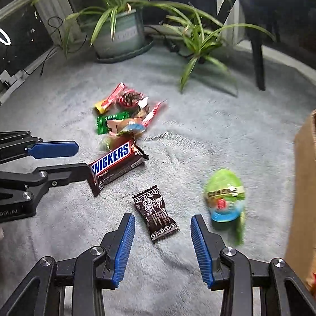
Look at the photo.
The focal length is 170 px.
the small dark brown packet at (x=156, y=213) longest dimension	5 cm
